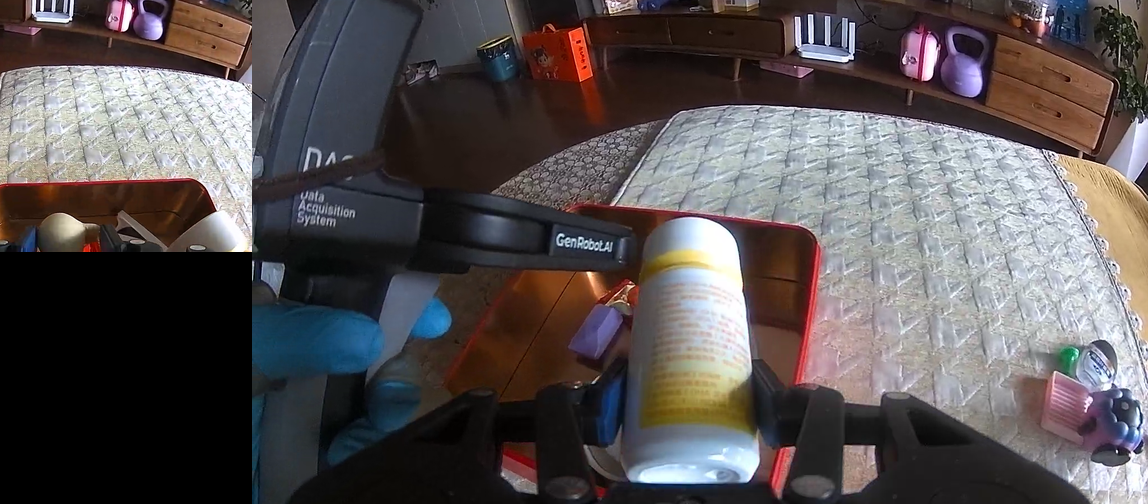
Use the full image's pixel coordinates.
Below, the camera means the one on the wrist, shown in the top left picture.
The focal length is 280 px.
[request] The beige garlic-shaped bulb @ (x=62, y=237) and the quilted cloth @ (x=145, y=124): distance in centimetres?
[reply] I get 28.1 cm.
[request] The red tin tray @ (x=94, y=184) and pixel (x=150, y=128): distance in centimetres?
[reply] I get 19.1 cm.
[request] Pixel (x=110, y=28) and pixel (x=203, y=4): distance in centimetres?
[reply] I get 58.3 cm.
